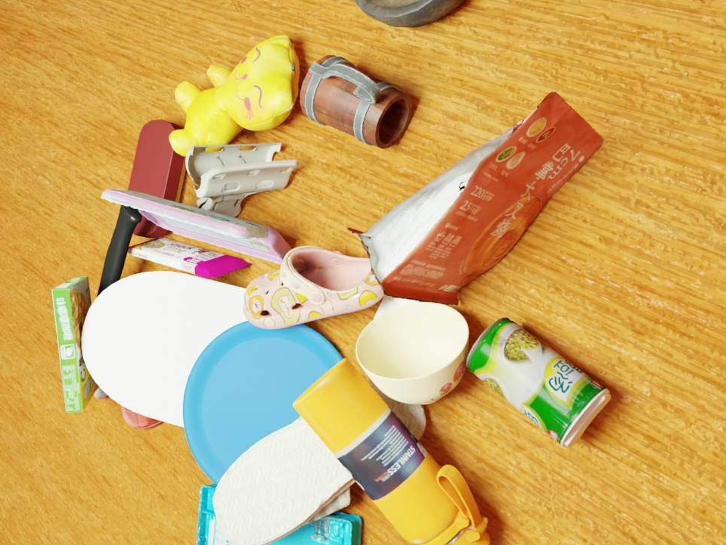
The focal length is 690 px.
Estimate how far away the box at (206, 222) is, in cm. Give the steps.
Edge pixels: (101, 195), (289, 249)
Actual size parallel to the image plane ≈ 24.6 cm
Size in the image = √((289 - 101)² + (249 - 195)²) = 196 px
Depth = focal length × actual size / size in the image = 690 × 24.6 / 196 = 86.6 cm
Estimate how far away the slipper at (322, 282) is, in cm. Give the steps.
Edge pixels: (243, 310), (377, 279)
Actual size parallel to the image plane ≈ 16.2 cm
Size in the image = √((377 - 243)² + (310 - 279)²) = 138 px
Depth = focal length × actual size / size in the image = 690 × 16.2 / 138 = 81.0 cm
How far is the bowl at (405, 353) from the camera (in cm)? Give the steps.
Edge pixels: (355, 353), (467, 353)
Actual size parallel to the image plane ≈ 11.8 cm
Size in the image = 467 - 355 = 112 px
Depth = focal length × actual size / size in the image = 690 × 11.8 / 112 = 72.7 cm
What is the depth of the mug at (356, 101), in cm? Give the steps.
Edge pixels: (304, 77), (406, 128)
Actual size parallel to the image plane ≈ 13.1 cm
Size in the image = √((406 - 304)² + (128 - 77)²) = 114 px
Depth = focal length × actual size / size in the image = 690 × 13.1 / 114 = 79.3 cm
